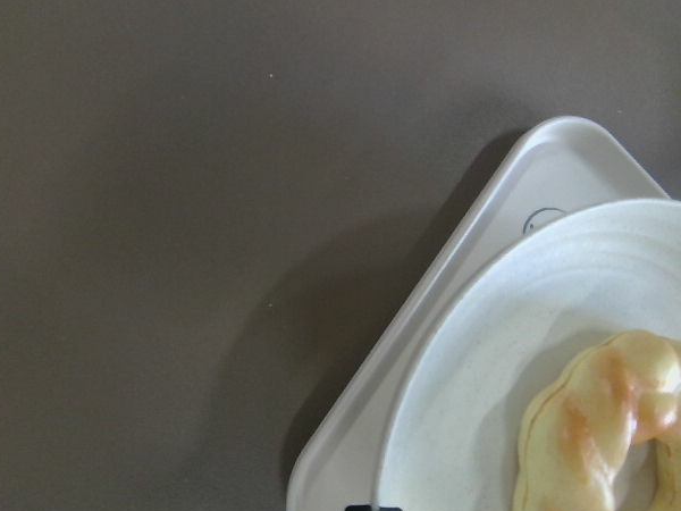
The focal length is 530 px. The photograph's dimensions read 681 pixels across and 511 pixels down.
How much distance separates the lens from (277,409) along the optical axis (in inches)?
8.40

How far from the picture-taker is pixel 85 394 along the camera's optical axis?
0.192 m

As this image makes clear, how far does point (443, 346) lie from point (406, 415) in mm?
25

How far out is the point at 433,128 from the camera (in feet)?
0.766

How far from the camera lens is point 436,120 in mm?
234

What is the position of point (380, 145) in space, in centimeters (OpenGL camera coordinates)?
(1.7, 4.7, -22.6)

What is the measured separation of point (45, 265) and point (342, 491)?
144mm

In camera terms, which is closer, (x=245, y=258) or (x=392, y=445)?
(x=392, y=445)

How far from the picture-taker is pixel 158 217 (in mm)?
200

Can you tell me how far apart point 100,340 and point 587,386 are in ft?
0.577

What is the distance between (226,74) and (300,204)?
2.30 inches

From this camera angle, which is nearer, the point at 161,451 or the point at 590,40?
the point at 161,451

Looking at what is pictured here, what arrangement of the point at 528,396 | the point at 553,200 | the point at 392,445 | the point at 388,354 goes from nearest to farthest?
the point at 392,445
the point at 528,396
the point at 388,354
the point at 553,200

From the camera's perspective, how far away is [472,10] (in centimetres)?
23.9

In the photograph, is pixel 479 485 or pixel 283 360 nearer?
pixel 479 485

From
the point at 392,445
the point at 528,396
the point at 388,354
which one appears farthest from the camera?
the point at 388,354

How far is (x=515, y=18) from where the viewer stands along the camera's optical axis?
246mm

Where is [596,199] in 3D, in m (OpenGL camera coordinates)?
(0.124, 0.027, -0.256)

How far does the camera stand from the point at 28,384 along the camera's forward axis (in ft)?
0.613

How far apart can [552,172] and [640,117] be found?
0.064 metres

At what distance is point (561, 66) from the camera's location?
0.833ft

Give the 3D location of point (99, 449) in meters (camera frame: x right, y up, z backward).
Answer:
(-0.089, -0.071, -0.194)

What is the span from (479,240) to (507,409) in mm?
76
